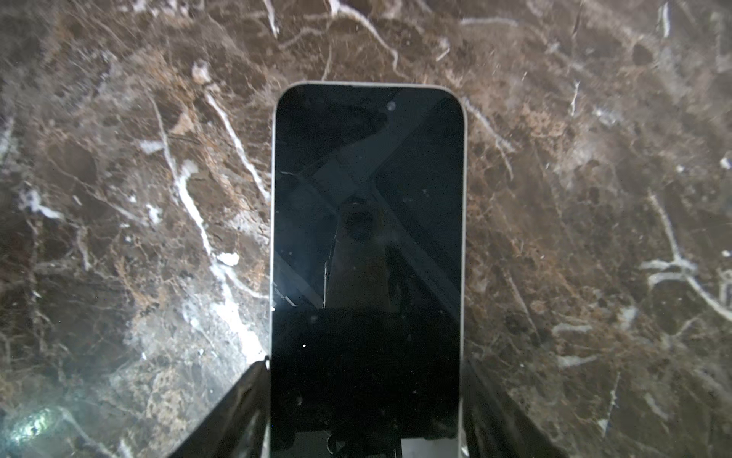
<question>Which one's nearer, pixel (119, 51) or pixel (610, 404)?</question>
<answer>Pixel (610, 404).</answer>
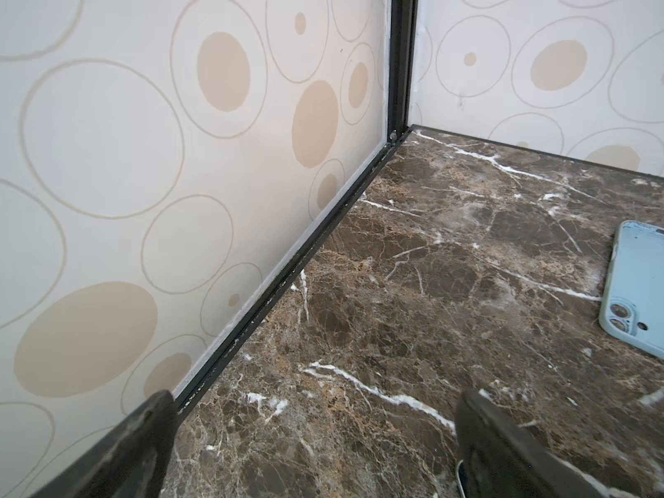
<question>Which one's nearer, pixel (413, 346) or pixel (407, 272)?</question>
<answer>Pixel (413, 346).</answer>
